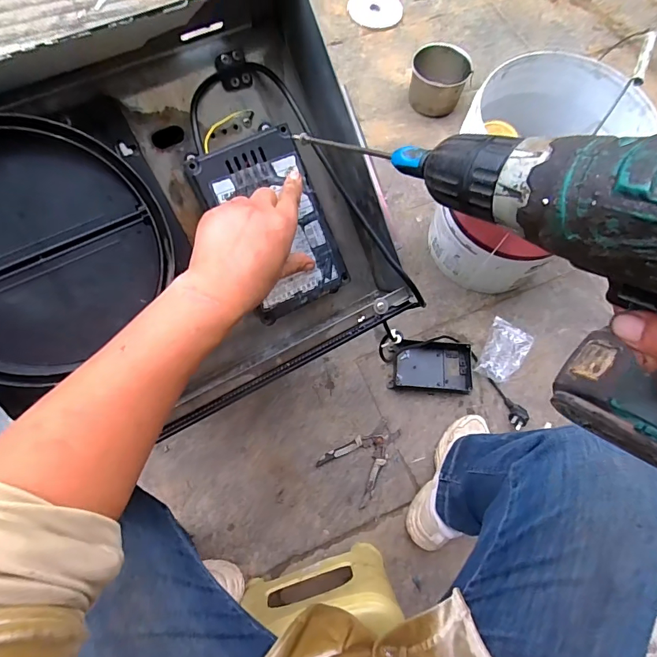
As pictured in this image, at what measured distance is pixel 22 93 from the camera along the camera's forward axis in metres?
0.365

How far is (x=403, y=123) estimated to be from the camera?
117.2 cm

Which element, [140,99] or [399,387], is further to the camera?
[399,387]

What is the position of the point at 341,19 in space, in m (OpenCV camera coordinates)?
(0.041, -0.971, 1.329)

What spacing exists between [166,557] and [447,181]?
413mm

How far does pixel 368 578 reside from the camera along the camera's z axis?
2.032 ft

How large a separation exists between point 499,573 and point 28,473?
1.390 ft

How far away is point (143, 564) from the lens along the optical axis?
0.382 meters

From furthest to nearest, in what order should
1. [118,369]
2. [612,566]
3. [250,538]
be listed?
[250,538]
[612,566]
[118,369]

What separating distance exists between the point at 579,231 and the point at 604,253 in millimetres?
13

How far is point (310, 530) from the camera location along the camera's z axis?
0.780 metres

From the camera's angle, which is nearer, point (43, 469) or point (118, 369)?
point (43, 469)

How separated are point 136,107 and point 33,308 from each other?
7.97 inches

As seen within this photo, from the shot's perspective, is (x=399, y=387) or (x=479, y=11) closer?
(x=399, y=387)

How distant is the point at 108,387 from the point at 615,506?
432 millimetres

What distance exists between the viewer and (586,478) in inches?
15.88

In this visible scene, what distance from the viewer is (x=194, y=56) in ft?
1.301

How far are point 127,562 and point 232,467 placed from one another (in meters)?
0.444

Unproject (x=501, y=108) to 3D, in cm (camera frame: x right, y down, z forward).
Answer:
(34.0, -43.3, 83.2)

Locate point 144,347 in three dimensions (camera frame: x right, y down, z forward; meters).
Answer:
(-0.121, 0.013, 0.278)

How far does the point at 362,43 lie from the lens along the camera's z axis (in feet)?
4.273

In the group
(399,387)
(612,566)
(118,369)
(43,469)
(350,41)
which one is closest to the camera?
(43,469)

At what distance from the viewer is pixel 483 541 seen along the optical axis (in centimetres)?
47.7
